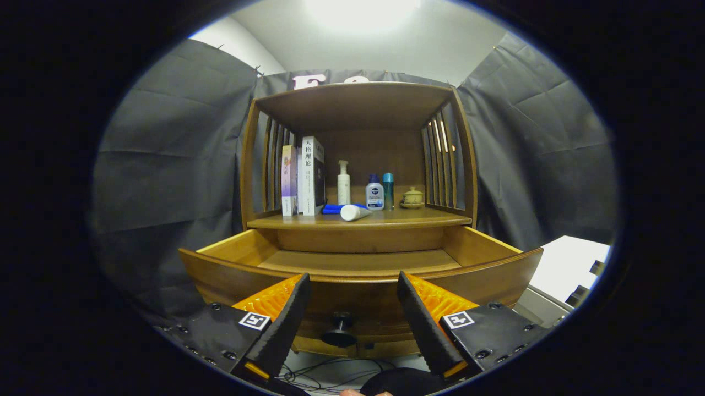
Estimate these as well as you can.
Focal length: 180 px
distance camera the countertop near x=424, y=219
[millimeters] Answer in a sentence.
In this image, the depth of the countertop near x=424, y=219 is roughly 392mm.
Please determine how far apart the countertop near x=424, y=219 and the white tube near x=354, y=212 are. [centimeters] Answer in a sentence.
The direct distance between the countertop near x=424, y=219 and the white tube near x=354, y=212 works out to 16.1cm.
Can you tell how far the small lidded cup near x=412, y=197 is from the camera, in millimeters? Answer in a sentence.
Relative to the camera, the small lidded cup near x=412, y=197 sits at a depth of 594mm.
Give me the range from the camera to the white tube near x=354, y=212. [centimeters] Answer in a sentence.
From the viewpoint of this photo, the white tube near x=354, y=212 is 39.1cm away.
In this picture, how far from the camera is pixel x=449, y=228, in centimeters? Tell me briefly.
In this image, the depth of pixel x=449, y=228 is roughly 40.9cm.
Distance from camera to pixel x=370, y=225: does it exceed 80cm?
no
